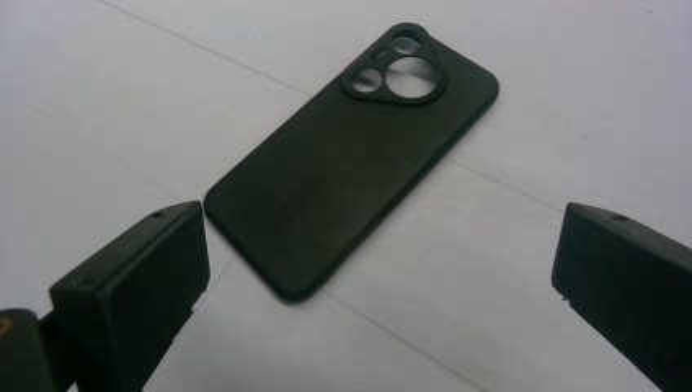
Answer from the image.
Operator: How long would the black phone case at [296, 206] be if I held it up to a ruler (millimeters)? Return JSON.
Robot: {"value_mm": 164}
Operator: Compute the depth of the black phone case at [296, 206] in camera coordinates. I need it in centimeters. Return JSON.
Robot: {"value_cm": 18.1}
